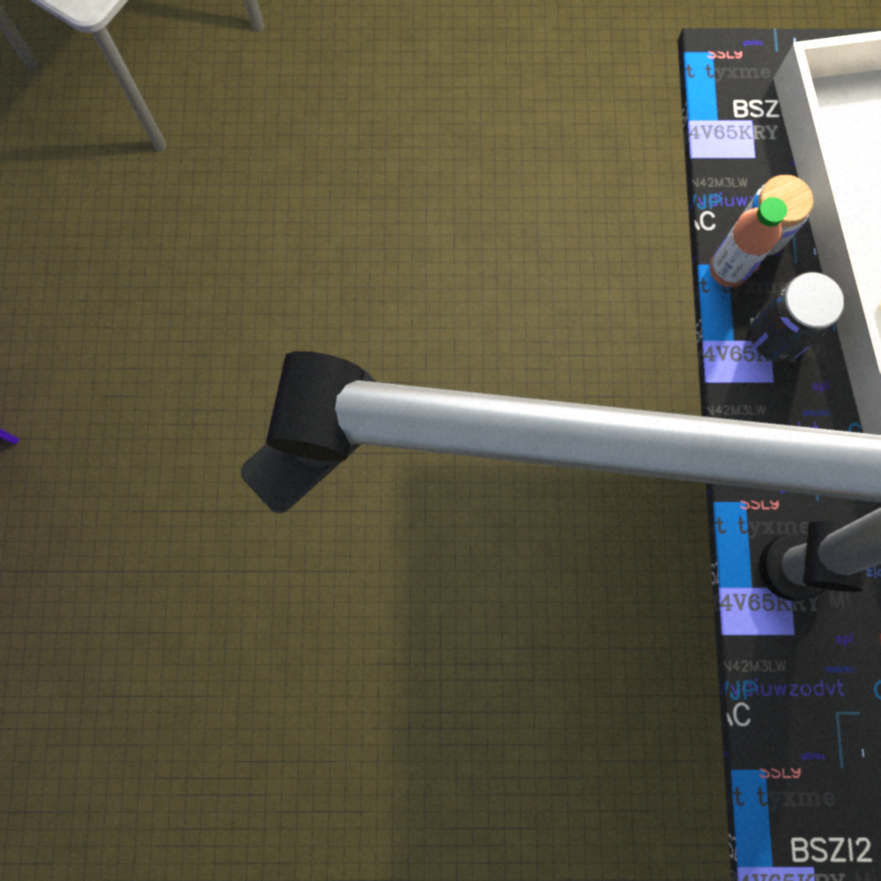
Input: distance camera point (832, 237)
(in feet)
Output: Around 3.9 ft.
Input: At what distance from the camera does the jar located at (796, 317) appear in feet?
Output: About 3.5 ft from the camera.
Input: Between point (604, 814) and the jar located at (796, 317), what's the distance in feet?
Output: Roughly 3.9 ft in a straight line.
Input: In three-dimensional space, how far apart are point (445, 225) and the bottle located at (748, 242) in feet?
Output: Around 3.8 ft, point to point.
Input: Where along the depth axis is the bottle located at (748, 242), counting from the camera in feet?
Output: It's 3.6 ft away.
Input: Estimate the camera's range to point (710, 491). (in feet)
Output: Point (710, 491) sits about 3.8 ft away.
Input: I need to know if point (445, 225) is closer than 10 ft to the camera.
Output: Yes.
